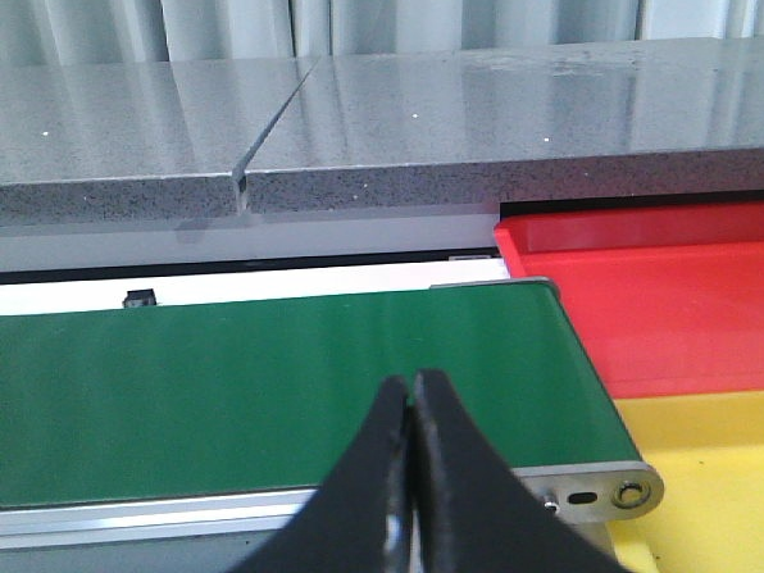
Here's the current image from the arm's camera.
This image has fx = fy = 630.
Along the hand's own axes, what displacement gets it to the yellow tray at x=736, y=456?
Answer:
right 6.6 inches, down 5.7 inches, forward 6.7 inches
State the distance between the gripper fingertips and the red tray at x=687, y=298.
Answer:
16.4 inches
